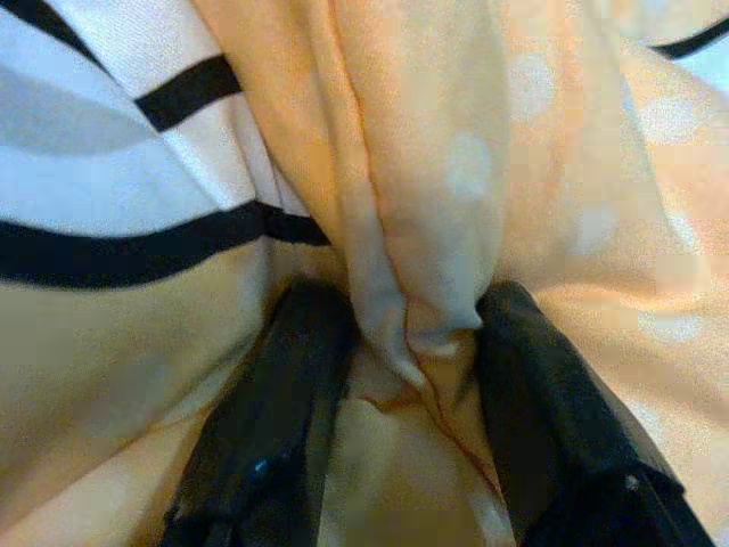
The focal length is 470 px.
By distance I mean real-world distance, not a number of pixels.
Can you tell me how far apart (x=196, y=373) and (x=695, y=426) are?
10.2 cm

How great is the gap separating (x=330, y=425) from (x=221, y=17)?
0.220 feet

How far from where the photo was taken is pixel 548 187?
3.39 inches

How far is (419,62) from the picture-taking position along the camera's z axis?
6.2 cm

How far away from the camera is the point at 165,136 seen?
0.223 feet

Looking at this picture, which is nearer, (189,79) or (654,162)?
(189,79)

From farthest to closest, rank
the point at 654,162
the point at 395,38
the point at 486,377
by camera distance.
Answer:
the point at 654,162
the point at 486,377
the point at 395,38

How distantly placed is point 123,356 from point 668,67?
13.1 centimetres

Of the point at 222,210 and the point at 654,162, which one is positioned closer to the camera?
the point at 222,210

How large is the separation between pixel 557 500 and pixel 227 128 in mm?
71

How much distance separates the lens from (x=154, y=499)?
72 millimetres

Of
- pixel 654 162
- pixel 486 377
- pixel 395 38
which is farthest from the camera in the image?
pixel 654 162

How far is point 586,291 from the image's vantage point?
0.328 feet

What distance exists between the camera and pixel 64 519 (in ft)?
0.225

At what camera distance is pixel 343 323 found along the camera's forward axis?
81 millimetres

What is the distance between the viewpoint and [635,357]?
98mm

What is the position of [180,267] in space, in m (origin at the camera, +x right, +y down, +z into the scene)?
(-0.028, -0.001, 0.070)

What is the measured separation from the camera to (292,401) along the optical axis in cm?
6.5

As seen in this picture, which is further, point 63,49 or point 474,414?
point 474,414

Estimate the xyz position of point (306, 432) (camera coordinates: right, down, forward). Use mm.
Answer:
(-8, 21, 62)

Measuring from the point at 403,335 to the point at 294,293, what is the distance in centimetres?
2.1

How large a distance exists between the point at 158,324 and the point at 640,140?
97 millimetres

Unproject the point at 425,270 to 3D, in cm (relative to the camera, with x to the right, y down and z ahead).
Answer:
(0.9, -0.1, 7.1)
